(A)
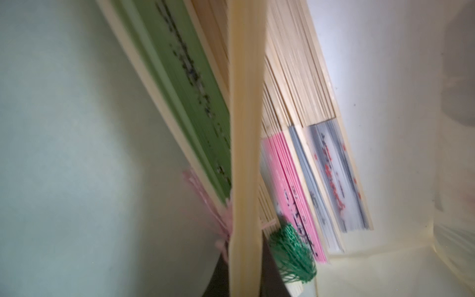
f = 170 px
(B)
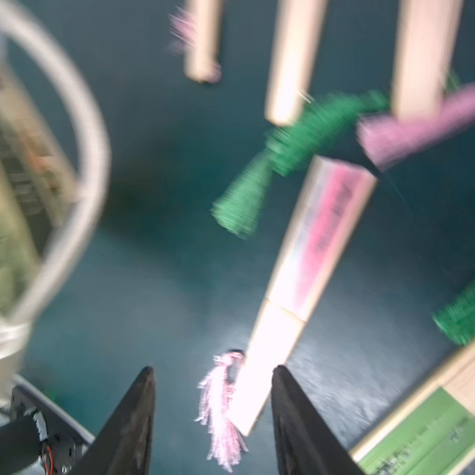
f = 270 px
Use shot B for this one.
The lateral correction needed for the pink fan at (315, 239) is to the right.
